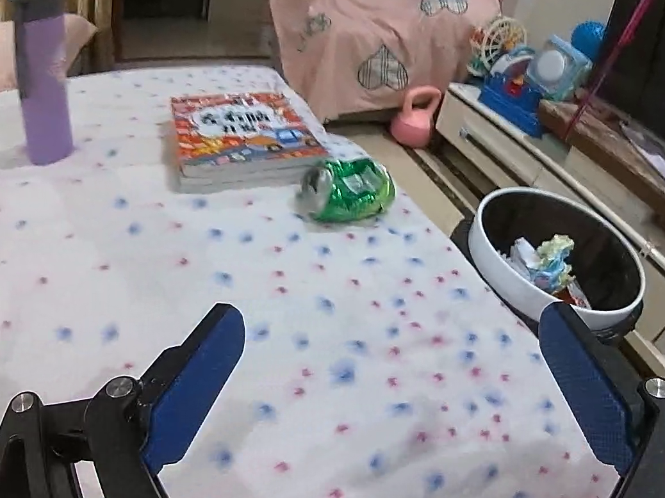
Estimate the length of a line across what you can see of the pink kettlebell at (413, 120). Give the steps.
Real size ≈ 25.6 cm
Endpoints: (407, 146), (422, 86)
Apparent size = √((422 − 407)² + (146 − 86)²) = 62 px
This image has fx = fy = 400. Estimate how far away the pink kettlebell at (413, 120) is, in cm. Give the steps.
Distance from the camera = focal length × real size ÷ apparent size = 400 × 25.6 ÷ 62 = 165.2 cm
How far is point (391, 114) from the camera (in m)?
1.67
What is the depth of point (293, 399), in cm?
21.5
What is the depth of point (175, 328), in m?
0.23
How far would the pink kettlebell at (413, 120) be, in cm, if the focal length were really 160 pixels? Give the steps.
Distance from the camera = focal length × real size ÷ apparent size = 160 × 25.6 ÷ 62 = 66.1 cm
